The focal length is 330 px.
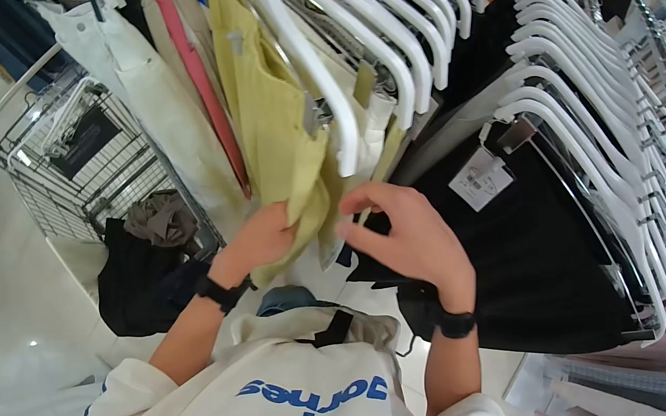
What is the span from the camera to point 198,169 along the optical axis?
2.357ft

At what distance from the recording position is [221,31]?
425 millimetres

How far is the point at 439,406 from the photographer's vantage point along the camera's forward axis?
1.158 feet

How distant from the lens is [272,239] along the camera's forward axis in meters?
0.421

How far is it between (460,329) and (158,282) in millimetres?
682

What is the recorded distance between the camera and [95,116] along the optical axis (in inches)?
31.92

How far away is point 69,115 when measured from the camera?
71.8 cm

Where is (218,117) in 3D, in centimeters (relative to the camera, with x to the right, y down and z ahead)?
(-24.7, -20.6, 67.6)

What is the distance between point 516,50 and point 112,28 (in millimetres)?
497

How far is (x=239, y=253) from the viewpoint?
0.407 m

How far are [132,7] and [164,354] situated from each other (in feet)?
1.585

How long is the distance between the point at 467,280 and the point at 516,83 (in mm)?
223

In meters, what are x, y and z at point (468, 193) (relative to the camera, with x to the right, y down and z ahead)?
(0.183, -0.022, 0.414)

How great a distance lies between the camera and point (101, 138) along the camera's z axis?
880 mm

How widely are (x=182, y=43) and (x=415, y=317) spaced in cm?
53.6

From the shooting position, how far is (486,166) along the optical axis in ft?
1.186

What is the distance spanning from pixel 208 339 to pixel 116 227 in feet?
2.642

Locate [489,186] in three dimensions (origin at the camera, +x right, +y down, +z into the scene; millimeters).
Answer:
(199, -29, 380)
